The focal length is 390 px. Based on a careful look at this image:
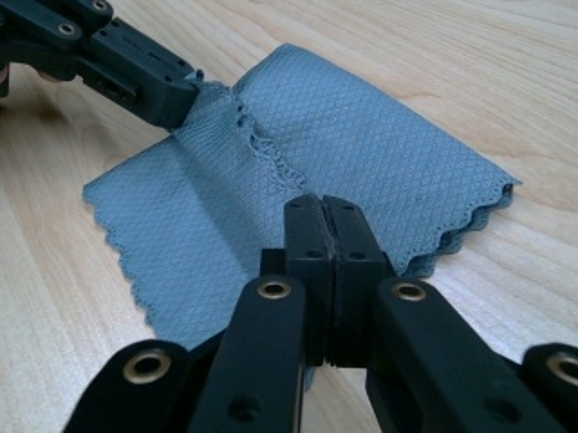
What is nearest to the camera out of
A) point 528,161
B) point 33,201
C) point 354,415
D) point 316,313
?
point 316,313

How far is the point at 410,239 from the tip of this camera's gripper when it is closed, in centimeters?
2.7

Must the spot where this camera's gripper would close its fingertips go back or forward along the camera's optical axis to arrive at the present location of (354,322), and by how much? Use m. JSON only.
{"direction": "back", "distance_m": 0.034}

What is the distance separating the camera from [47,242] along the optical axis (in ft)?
0.513

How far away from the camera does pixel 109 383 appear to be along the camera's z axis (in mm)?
53

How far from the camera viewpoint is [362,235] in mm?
84

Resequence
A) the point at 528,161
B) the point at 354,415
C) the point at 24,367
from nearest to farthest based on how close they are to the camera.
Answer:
1. the point at 354,415
2. the point at 24,367
3. the point at 528,161

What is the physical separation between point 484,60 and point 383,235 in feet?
0.411

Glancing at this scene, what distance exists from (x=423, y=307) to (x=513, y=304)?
0.070 meters

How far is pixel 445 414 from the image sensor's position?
4.8 cm

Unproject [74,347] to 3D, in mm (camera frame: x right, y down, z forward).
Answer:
(-72, 44, 130)

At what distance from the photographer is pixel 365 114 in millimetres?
145

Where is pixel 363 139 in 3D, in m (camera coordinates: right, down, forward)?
(0.027, -0.027, 0.139)

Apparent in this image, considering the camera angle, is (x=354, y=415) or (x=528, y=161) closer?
(x=354, y=415)

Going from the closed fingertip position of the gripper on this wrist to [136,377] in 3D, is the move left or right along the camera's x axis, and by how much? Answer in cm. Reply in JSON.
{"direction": "left", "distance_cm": 3.0}

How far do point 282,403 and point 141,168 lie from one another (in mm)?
142

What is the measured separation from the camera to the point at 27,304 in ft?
0.464

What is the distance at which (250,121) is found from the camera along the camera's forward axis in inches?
5.70

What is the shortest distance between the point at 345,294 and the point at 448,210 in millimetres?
54

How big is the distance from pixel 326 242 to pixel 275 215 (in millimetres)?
34

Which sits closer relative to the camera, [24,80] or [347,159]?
[347,159]

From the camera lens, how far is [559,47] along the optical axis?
18.5 centimetres

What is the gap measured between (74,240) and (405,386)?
14.0 centimetres

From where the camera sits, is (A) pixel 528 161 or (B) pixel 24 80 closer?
(A) pixel 528 161

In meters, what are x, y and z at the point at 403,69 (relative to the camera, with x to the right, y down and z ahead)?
(0.056, -0.072, 0.191)

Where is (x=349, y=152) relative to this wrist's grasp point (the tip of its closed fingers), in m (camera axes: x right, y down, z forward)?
(0.013, -0.031, 0.026)

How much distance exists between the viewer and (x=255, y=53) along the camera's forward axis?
8.47 inches
